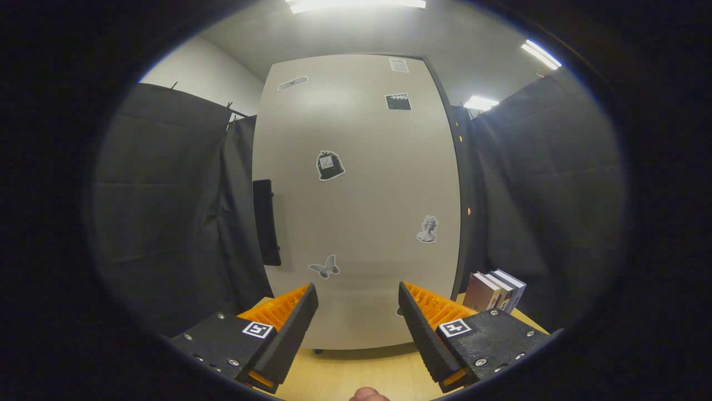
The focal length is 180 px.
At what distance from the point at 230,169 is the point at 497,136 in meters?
1.694

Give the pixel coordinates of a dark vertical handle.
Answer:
[266, 222]

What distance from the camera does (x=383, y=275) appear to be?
30.6cm

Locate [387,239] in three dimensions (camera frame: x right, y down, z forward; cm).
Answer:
(4.7, 6.1, 30.5)

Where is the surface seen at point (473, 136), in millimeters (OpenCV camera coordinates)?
(756, -544, 962)

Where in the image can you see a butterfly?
(324, 267)

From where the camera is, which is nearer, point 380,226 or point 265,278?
point 380,226

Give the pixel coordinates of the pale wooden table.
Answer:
(356, 373)

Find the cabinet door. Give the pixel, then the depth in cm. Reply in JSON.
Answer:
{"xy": [361, 200], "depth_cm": 30.3}

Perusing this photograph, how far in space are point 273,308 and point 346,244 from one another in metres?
0.213

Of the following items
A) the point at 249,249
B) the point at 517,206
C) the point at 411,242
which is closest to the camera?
the point at 411,242

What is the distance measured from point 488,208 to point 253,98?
2398 millimetres

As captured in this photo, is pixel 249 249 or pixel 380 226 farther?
pixel 249 249

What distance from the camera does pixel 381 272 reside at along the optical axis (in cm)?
30.6

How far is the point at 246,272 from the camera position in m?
0.976

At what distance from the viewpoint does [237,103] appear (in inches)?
45.69

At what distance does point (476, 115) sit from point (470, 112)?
2.58 inches

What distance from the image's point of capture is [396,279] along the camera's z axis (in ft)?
1.003

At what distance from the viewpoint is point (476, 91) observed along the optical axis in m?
1.708

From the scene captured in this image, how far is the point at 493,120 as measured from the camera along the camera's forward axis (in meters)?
0.762

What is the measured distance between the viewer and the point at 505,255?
2.461ft
